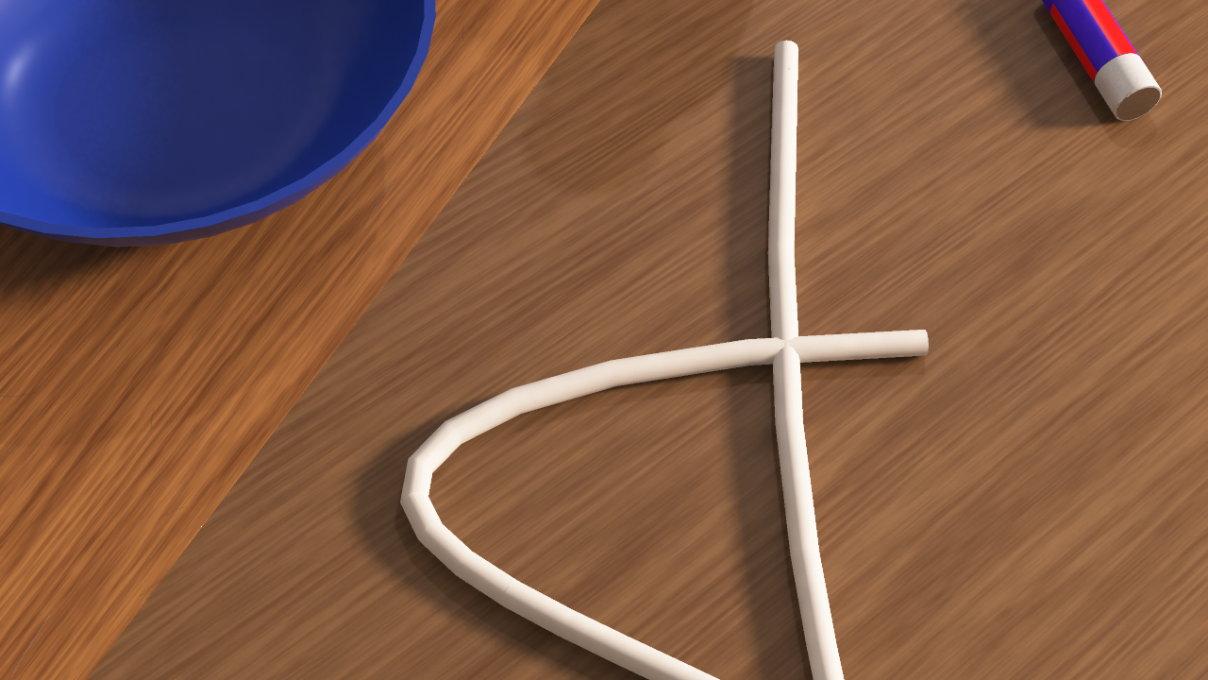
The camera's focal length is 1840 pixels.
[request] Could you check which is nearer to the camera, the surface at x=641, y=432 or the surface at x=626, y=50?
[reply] the surface at x=641, y=432
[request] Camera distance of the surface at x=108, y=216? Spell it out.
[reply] forty-eight centimetres
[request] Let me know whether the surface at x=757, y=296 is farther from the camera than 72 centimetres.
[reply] no
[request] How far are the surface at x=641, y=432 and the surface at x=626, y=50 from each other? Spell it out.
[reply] thirteen centimetres
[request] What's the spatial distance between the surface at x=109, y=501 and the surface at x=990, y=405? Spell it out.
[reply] twenty-two centimetres
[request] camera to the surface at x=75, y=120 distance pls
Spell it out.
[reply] fifty-one centimetres
